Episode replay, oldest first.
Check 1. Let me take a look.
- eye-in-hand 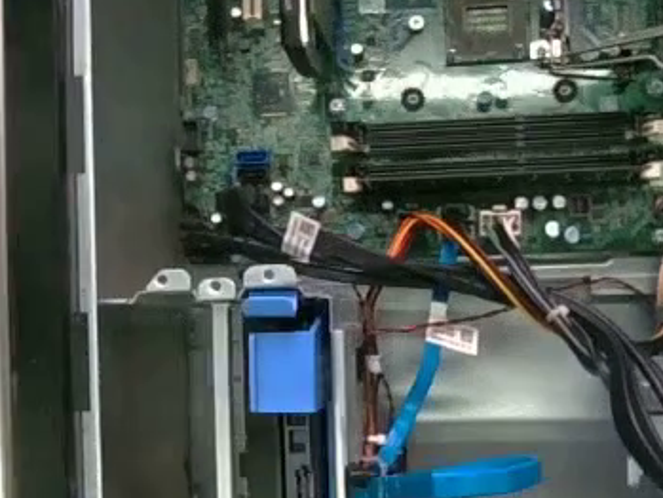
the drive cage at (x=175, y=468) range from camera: 37.2 centimetres
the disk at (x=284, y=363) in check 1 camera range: 24.4 centimetres
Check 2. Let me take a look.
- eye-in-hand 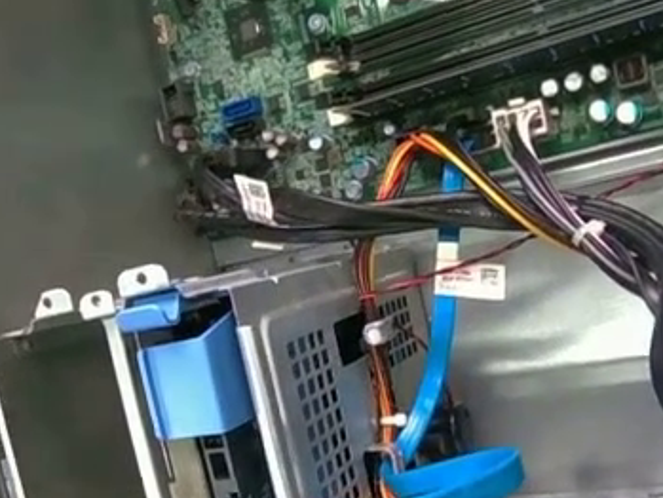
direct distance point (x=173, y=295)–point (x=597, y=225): 13.0 centimetres
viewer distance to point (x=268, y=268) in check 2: 24.1 centimetres
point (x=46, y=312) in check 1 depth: 23.9 centimetres
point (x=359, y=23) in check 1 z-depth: 39.5 centimetres
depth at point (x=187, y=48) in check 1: 40.7 centimetres
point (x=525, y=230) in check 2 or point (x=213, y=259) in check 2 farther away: point (x=213, y=259) in check 2
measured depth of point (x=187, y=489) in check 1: 38.5 centimetres
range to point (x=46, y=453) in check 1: 23.6 centimetres
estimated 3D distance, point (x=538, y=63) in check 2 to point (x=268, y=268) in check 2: 12.6 centimetres
